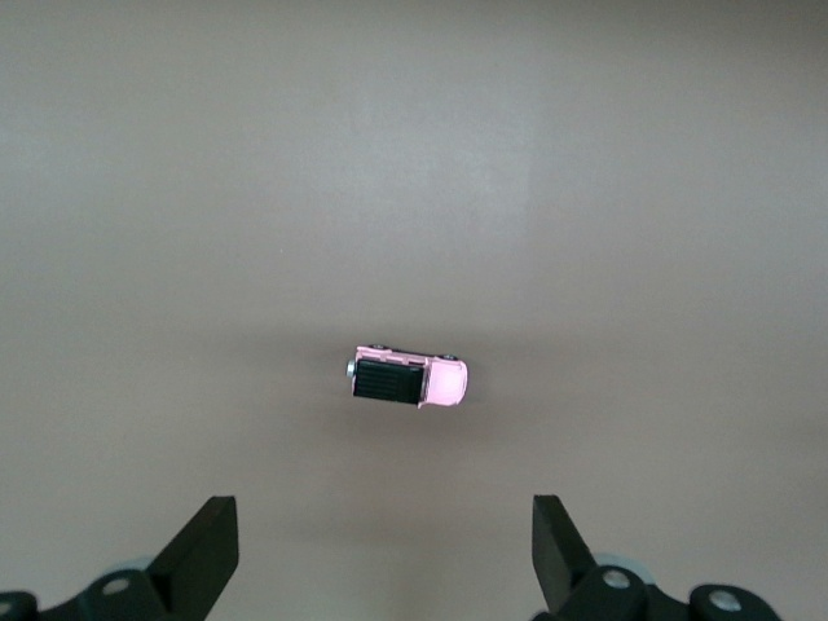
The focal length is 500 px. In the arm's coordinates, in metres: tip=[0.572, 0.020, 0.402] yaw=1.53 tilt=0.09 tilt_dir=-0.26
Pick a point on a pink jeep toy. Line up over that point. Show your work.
Pink jeep toy: at (386, 374)
Going straight down, the gripper lands at: (416, 306)
Offset right in the image ≈ -0.032 m
Offset up in the image ≈ -0.064 m
Image right, in the arm's axes = (cos(yaw), sin(yaw)) = (cos(1.53), sin(1.53)) = (0.041, 0.999)
Image up, in the arm's axes = (-sin(yaw), cos(yaw)) = (-0.999, 0.041)
Move = offset right × image right + offset up × image up = -0.032 × (0.041, 0.999) + (-0.064) × (-0.999, 0.041) = (0.063, -0.035) m
New position = tip + move = (0.572, 0.020) + (0.063, -0.035) = (0.635, -0.015) m
Distance to move = √(0.063² + (-0.035)²) = 0.072 m
Lined up already (within 0.02 m)? 0.072 ≥ 0.02, so no
